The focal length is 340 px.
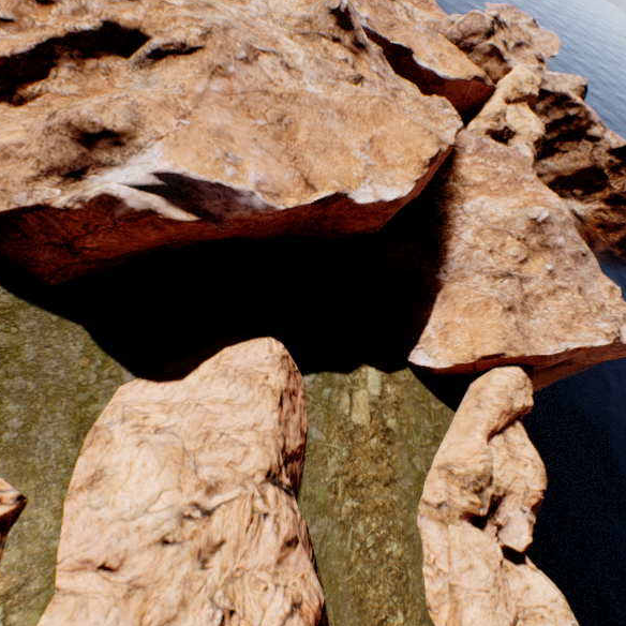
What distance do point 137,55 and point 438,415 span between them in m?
30.1

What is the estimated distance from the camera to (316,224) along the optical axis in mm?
23343

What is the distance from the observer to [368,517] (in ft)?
61.5

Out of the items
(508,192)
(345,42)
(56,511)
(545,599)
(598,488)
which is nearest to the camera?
(56,511)

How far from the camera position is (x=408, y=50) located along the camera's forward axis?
40485 mm

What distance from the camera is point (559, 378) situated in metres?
34.0

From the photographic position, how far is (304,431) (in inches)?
746

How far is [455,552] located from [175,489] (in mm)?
16453

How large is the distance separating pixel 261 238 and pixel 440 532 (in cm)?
2089

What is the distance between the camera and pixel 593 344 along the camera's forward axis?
88.8 feet

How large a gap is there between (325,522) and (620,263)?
60201 millimetres

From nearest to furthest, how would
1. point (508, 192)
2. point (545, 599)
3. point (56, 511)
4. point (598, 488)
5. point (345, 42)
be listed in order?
point (56, 511) < point (545, 599) < point (598, 488) < point (345, 42) < point (508, 192)

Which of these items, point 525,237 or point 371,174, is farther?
point 525,237

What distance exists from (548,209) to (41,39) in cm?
3950

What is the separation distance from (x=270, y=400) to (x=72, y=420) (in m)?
8.07

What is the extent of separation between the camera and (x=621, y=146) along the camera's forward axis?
50.8 metres

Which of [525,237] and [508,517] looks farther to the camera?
[525,237]

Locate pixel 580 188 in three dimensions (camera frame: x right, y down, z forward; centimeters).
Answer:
(4237, -1969, 5405)

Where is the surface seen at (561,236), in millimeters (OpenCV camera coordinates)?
(23659, -7254, 32466)

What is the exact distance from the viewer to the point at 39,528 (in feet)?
38.6

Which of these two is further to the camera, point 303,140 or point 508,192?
point 508,192

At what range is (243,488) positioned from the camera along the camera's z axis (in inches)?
528

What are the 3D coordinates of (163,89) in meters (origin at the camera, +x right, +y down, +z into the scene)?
(-7.47, -11.15, 17.51)
